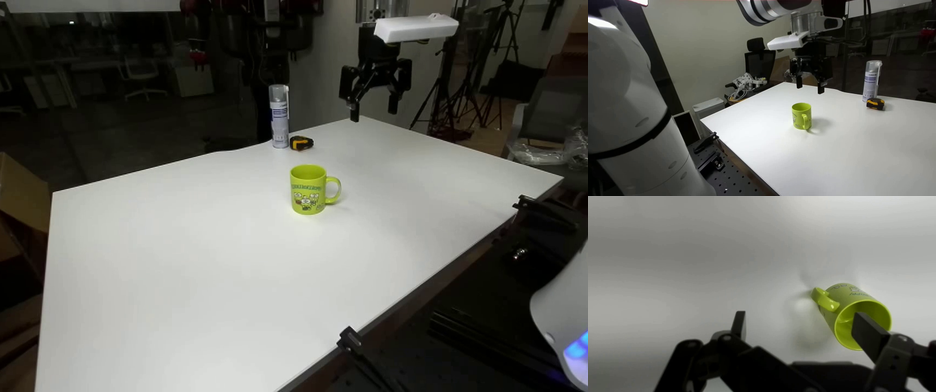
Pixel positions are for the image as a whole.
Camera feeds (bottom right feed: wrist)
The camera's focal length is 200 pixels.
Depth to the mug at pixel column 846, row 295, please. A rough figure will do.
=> 0.32 m
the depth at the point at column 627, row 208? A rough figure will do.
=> 0.33 m
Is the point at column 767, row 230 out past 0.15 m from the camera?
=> yep
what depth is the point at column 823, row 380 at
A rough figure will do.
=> 0.09 m
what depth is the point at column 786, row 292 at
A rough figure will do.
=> 0.38 m
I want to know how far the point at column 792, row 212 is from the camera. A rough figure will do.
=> 0.33 m
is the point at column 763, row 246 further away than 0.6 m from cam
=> nope
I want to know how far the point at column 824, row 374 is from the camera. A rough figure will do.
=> 0.09 m
